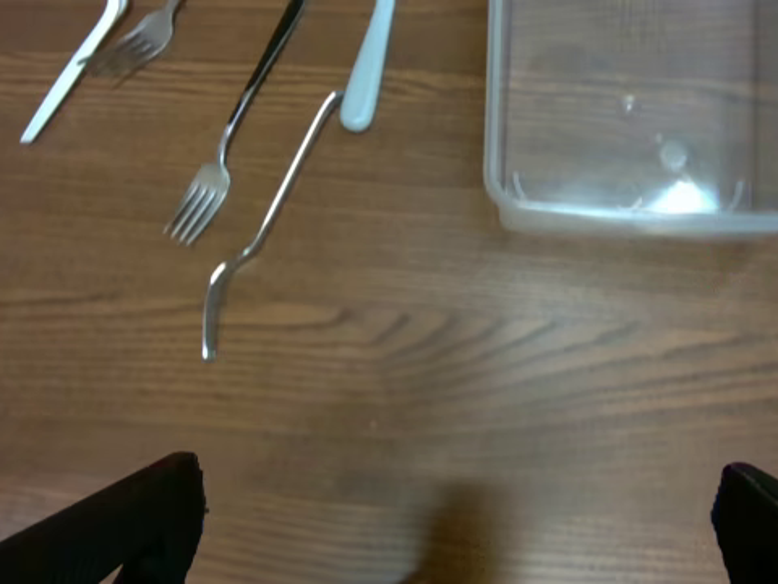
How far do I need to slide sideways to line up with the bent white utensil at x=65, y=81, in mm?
Left: 267 millimeters

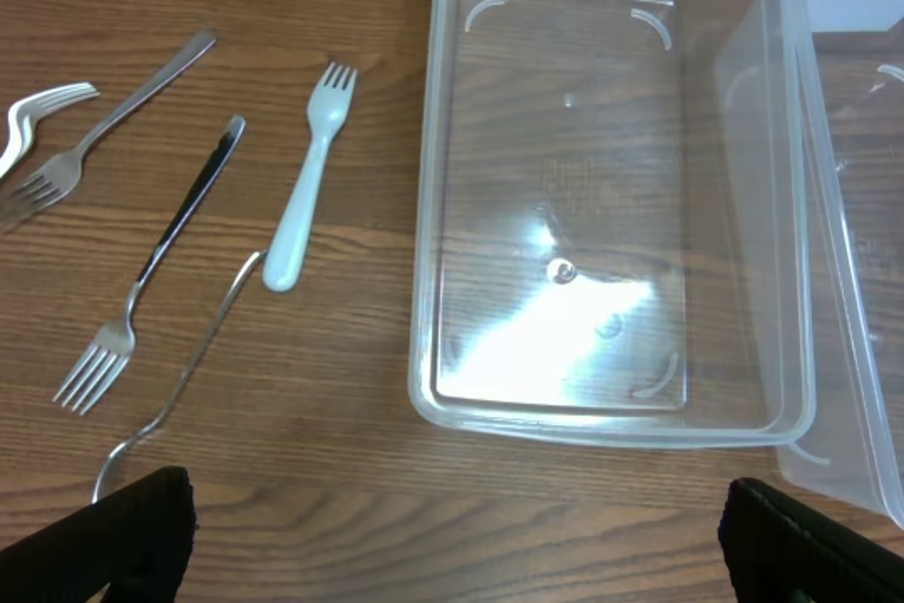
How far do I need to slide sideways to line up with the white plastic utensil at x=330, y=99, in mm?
Left: 86 millimeters

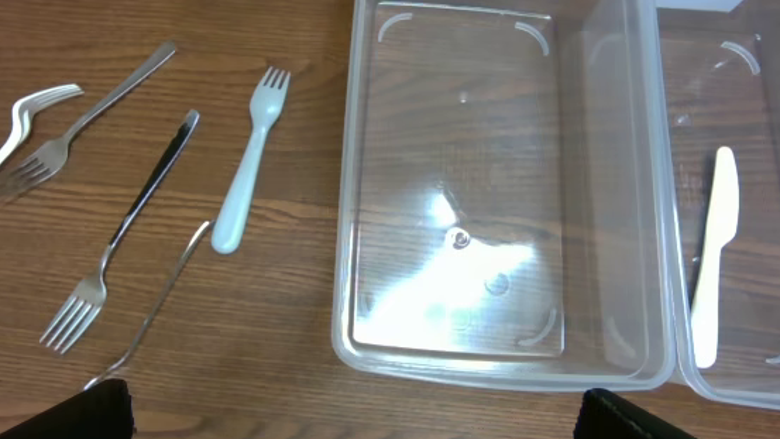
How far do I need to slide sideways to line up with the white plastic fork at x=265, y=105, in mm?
Left: 74 millimeters

